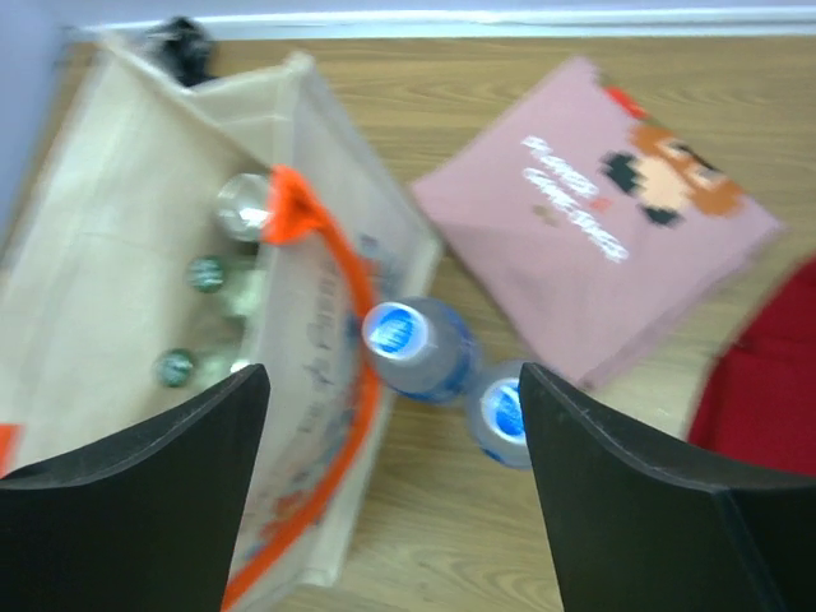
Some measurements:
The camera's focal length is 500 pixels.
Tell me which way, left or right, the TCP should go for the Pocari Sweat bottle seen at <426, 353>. Going by the photo, right.
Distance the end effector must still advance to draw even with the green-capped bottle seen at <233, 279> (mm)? 165 millimetres from the fingertips.
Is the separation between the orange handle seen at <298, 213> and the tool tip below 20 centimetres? yes
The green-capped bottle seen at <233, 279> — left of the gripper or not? yes
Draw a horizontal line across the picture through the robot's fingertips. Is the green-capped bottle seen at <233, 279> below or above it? The green-capped bottle seen at <233, 279> appears above the robot's fingertips in the picture.
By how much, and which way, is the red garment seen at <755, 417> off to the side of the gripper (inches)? 10.2 inches right.
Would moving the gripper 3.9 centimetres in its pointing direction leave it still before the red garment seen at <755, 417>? yes
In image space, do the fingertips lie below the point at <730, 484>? No.
